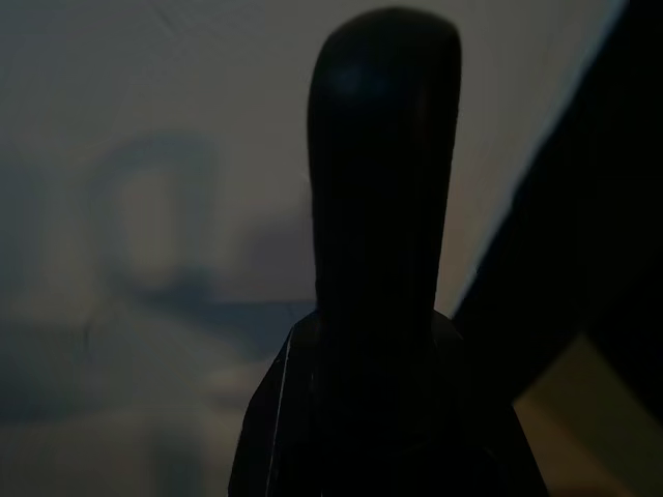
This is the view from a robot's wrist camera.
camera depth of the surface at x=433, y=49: 84 mm
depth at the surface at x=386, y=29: 81 mm
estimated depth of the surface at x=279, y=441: 62 mm
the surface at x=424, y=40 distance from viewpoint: 83 mm
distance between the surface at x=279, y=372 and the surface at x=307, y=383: 6 mm
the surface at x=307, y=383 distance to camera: 70 mm
